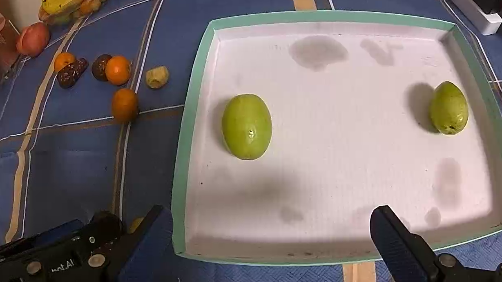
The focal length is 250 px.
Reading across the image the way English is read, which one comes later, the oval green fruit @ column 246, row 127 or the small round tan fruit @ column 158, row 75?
The oval green fruit
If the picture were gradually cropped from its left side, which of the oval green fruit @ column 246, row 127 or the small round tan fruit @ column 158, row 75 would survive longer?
The oval green fruit
